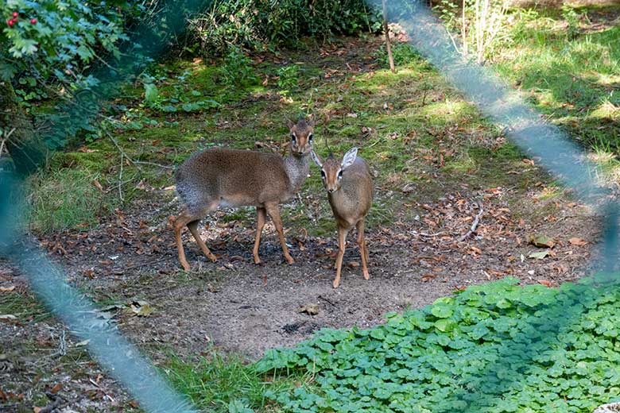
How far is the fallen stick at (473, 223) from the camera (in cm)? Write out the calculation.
Endpoints: (483, 204), (460, 241)
Physical size ≈ 33.2 cm
Apparent size = √((483 - 460)² + (241 - 204)²) = 44 px
Focal length ≈ 810 px
Distance from the camera = focal length × physical size / apparent size = 810 × 33.2 / 44 = 611.2 cm
